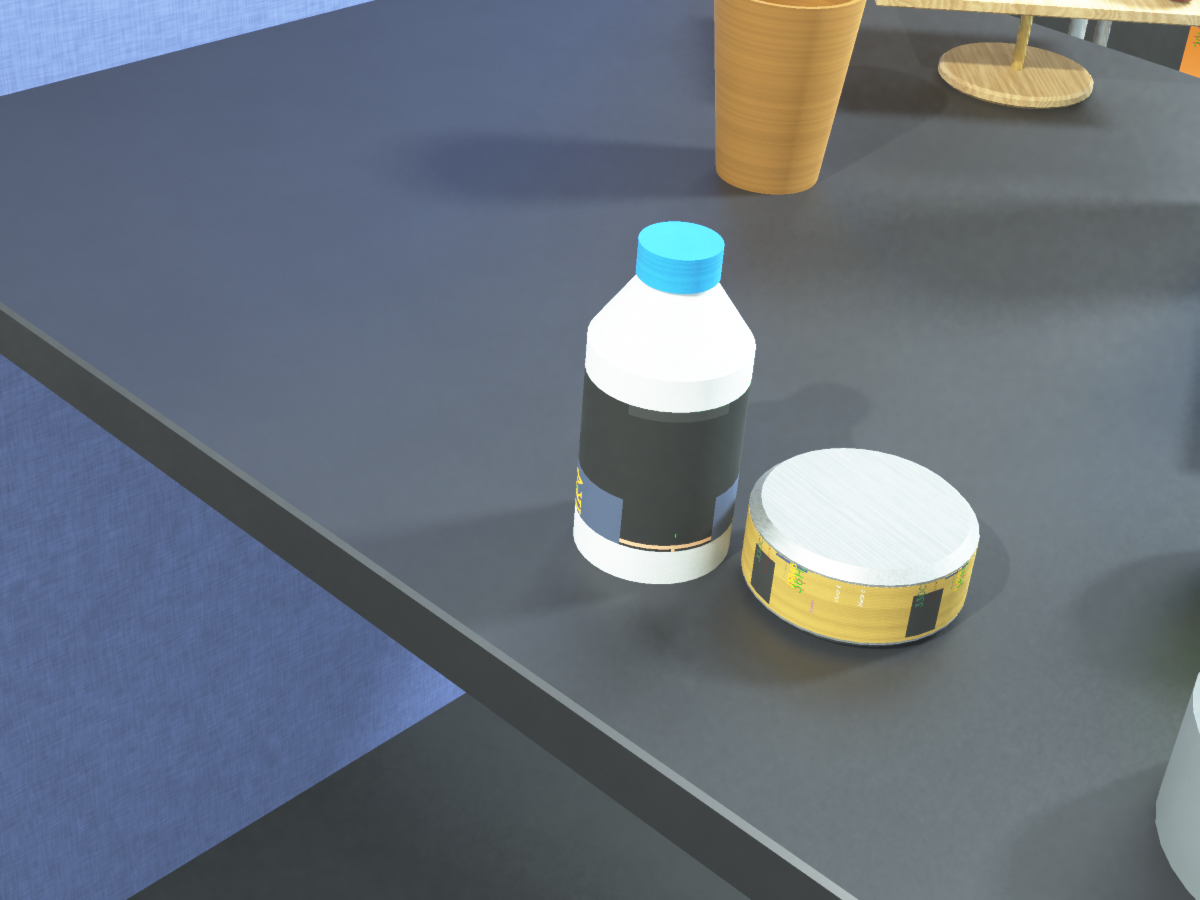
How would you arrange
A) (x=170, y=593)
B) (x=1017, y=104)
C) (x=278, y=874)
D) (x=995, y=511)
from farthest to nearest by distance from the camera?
(x=278, y=874)
(x=170, y=593)
(x=1017, y=104)
(x=995, y=511)

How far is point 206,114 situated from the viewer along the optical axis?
0.986 meters

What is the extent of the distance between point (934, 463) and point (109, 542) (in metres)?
0.668

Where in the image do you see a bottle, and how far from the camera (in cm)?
(663, 414), 60.9 cm

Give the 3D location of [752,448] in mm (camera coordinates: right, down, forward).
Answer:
(64, -1, 732)

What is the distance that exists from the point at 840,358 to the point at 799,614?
0.681ft

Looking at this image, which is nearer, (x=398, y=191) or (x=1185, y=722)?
(x=1185, y=722)

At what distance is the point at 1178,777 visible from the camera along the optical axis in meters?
0.543

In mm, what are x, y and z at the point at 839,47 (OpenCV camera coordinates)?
(124, -209, 901)

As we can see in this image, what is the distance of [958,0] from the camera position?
39.97 inches

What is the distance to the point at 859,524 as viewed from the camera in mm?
630

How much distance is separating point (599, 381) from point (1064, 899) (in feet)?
0.761

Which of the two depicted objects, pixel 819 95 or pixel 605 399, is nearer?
pixel 605 399

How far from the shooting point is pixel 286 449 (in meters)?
0.709

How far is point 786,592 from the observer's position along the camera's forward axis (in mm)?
624

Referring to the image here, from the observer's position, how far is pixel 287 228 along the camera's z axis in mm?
874

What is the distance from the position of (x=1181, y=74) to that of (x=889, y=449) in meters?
0.543

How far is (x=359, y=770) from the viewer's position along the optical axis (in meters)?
1.505
